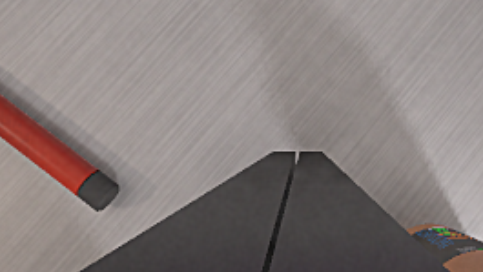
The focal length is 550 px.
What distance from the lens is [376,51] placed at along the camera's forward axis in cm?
24.6

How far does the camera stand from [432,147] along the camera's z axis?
0.24 metres

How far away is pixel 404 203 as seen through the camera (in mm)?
241

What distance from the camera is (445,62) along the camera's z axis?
0.24 m

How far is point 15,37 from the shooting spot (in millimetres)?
264

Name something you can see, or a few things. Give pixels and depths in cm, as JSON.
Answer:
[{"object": "marker", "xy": [11, 124], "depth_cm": 24.8}]

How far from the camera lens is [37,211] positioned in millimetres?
259

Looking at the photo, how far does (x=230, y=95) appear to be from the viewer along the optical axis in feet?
0.83
